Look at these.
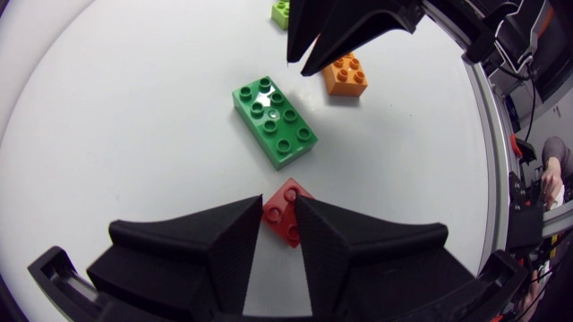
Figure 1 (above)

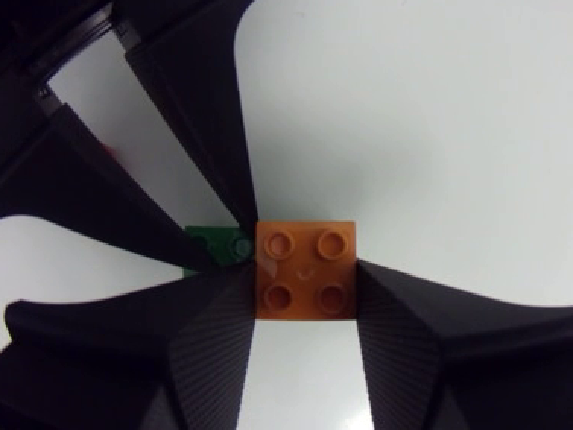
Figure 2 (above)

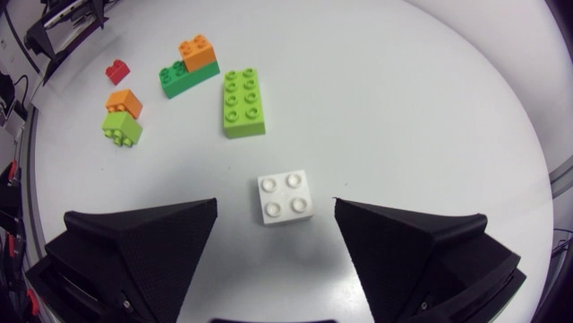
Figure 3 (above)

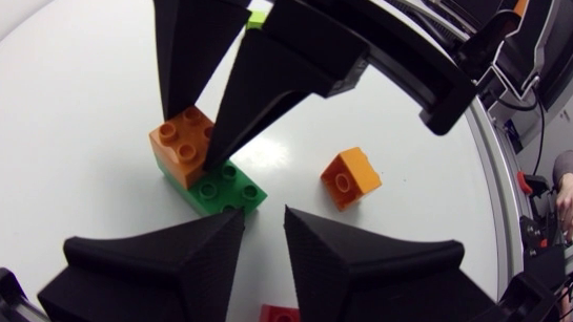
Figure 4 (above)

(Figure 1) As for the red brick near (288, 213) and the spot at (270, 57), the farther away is the spot at (270, 57).
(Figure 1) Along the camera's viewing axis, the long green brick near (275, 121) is 13.6 centimeters out.
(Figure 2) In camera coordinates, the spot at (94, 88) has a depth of 16.6 centimeters.
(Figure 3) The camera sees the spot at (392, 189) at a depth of 14.3 centimeters.
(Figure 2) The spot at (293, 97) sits 16.0 centimeters from the camera.
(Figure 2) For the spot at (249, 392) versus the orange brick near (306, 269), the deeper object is the spot at (249, 392).
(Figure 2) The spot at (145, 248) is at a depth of 9.0 centimeters.
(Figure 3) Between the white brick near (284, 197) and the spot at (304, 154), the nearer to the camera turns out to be the white brick near (284, 197).
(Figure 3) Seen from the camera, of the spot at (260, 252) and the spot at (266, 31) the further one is the spot at (266, 31).
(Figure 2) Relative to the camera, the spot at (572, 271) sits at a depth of 14.2 centimeters.
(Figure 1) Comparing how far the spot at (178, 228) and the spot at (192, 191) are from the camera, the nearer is the spot at (178, 228).
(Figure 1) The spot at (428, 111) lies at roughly 18.3 centimeters from the camera.
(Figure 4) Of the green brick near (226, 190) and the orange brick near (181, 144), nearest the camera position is the orange brick.
